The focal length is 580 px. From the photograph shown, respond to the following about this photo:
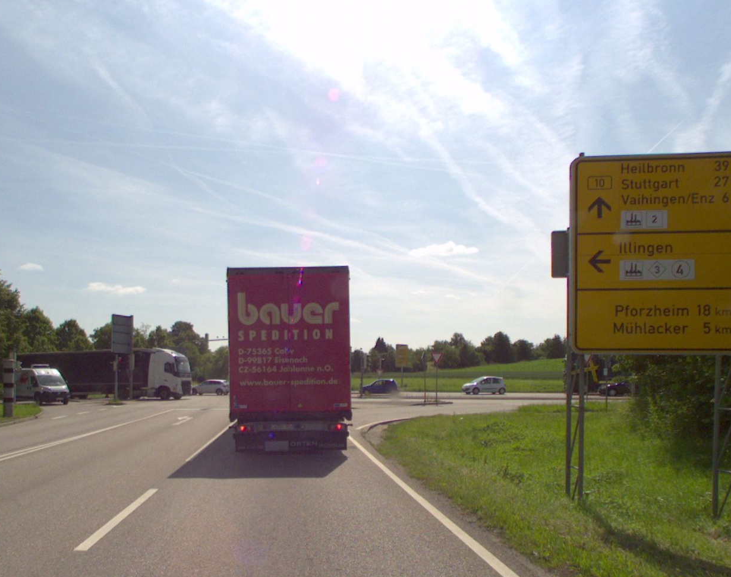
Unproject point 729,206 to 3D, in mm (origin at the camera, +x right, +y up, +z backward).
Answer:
(4427, 912, -8272)

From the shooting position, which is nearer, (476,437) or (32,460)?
(32,460)

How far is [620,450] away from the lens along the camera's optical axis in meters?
12.5

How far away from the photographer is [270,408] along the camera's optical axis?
38.1 feet

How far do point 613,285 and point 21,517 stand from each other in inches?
306

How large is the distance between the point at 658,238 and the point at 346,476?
5.36m

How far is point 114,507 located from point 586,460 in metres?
9.86

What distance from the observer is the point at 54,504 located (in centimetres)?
650

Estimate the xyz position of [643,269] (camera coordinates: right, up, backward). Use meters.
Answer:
(3.43, 0.16, -8.10)

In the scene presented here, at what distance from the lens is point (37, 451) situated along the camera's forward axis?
1182 centimetres

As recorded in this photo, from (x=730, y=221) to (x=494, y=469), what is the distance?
5337mm

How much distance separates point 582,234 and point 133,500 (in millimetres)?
6726

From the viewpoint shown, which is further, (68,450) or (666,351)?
(68,450)

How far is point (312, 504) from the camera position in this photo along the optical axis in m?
6.85

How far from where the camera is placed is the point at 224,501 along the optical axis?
6.89 metres

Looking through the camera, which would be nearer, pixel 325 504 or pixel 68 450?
pixel 325 504

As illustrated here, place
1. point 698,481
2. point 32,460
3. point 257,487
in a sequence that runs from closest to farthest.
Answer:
1. point 257,487
2. point 698,481
3. point 32,460

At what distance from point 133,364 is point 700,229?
4004cm

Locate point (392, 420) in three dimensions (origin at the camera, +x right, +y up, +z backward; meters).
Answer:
(0.88, -4.99, -21.74)

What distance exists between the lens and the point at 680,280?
8094 mm

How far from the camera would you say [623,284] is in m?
8.06

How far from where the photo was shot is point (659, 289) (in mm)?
8082

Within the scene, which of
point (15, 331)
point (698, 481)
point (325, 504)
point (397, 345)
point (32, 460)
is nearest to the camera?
point (325, 504)
